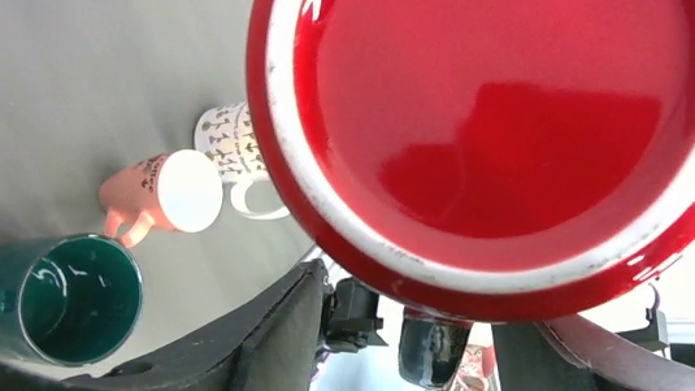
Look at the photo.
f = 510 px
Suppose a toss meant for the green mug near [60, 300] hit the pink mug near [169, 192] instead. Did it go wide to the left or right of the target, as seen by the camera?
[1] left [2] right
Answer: 2
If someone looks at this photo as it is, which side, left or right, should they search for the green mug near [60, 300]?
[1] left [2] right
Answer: 1
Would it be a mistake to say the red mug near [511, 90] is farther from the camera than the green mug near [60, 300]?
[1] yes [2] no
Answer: 1
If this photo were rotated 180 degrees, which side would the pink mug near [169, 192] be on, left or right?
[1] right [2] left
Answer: 1
